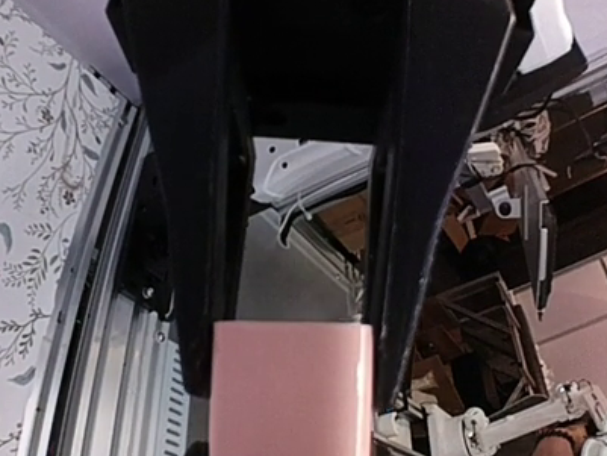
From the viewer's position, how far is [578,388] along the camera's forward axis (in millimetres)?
789

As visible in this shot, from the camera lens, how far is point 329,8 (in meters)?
0.096

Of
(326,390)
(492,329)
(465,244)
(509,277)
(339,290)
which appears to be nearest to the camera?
(326,390)

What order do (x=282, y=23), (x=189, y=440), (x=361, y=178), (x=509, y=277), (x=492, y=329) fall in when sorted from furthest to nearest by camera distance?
(x=509, y=277) → (x=492, y=329) → (x=361, y=178) → (x=189, y=440) → (x=282, y=23)

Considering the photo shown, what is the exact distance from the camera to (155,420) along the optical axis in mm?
454

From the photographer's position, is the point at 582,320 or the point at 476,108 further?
the point at 582,320

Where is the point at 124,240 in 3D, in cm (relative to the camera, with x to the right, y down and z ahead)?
(-18.3, 1.3, 50.9)

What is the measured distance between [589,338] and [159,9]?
4.209 metres

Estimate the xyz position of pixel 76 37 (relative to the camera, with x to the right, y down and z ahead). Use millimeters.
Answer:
(-282, -236, 568)

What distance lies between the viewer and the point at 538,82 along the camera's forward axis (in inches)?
14.76

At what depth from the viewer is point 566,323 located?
11.956ft

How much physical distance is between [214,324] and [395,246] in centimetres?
3.4

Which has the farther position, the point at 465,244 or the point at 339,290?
the point at 465,244

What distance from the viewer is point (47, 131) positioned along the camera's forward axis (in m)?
0.472

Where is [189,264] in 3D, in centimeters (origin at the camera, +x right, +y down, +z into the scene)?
(-1.9, 0.6, 8.6)

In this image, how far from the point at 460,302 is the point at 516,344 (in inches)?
22.56

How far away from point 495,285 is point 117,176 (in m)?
3.376

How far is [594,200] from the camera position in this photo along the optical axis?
4430mm

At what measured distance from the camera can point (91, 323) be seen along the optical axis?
0.439 meters

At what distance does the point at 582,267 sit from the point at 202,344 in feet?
13.471

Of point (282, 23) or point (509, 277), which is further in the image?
point (509, 277)

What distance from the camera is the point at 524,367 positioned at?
3077mm

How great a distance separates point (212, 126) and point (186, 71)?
11 millimetres
